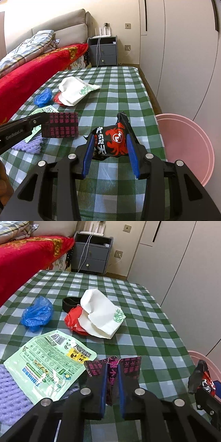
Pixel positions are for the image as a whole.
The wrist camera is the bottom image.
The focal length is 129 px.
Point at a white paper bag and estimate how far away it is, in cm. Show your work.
Pixel: (102, 315)
Edges: (80, 301), (116, 331)
Span in the image = sqrt((116 - 80)**2 + (331 - 301)**2) = 47 px
Physical span ~ 8.4 cm
Distance = focal length * physical span / span in the image = 129 * 8.4 / 47 = 23.1 cm
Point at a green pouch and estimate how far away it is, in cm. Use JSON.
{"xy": [50, 363], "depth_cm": 15.2}
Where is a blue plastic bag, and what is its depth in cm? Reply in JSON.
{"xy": [37, 314], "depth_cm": 21.1}
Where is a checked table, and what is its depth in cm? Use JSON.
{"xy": [134, 334], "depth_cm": 28.3}
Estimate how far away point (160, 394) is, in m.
0.184
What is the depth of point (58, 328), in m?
0.236
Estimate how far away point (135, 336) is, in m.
0.279
